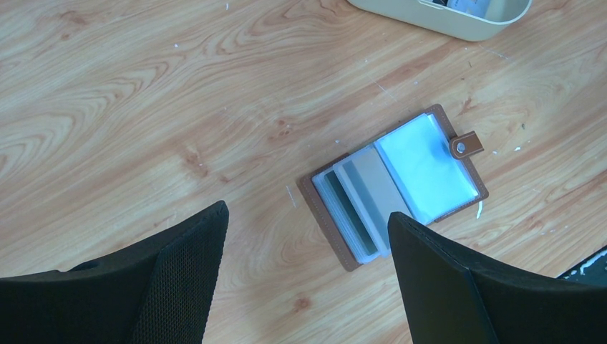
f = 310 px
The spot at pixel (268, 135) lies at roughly 12.0 inches from the camera.
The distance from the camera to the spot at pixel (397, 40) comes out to 12.7 inches.
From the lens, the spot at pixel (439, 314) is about 3.5 inches away.
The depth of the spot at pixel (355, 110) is 12.3 inches.
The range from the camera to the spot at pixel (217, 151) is 11.8 inches.
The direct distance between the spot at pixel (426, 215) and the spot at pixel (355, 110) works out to 4.9 inches.
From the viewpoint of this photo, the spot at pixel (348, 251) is 11.8 inches away.
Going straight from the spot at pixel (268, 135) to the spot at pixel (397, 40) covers 6.6 inches.
